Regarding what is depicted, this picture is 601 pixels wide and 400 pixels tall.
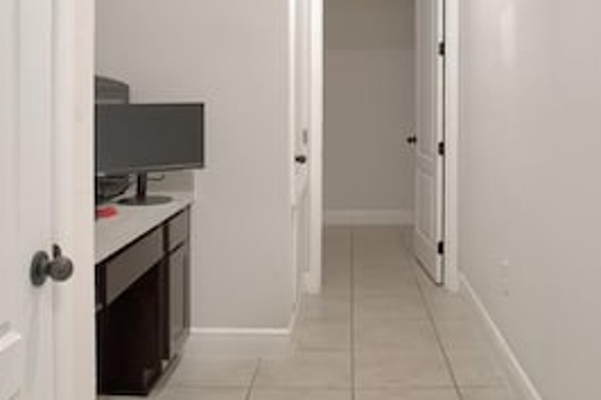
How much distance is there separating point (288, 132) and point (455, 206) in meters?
1.56

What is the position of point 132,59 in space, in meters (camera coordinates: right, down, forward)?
(-0.84, -0.72, 3.13)

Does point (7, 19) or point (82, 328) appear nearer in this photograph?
point (7, 19)

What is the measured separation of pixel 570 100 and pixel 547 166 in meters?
0.34

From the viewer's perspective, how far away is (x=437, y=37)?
163 inches

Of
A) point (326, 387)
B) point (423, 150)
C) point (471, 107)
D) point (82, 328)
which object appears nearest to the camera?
point (82, 328)

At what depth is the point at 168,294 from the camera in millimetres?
2870

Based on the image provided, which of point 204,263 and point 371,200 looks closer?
point 204,263

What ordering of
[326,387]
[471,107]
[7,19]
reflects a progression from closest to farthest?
1. [7,19]
2. [326,387]
3. [471,107]

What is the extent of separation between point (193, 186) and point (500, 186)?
1.53m

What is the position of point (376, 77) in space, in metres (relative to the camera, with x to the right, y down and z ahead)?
(0.79, -1.27, 6.29)

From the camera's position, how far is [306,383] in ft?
9.72

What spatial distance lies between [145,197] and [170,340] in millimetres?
649

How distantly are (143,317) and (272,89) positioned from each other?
120cm

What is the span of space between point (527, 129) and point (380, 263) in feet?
8.65

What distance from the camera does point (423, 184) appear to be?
16.0 feet

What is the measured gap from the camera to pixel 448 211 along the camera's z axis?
4.22 metres

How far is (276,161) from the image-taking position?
3.18m

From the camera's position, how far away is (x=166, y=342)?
286cm

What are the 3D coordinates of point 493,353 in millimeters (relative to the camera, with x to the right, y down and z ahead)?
(940, 717, 3152)

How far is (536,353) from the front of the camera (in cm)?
249

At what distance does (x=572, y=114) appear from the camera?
1.96m

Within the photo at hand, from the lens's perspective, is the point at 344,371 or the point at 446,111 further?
the point at 446,111
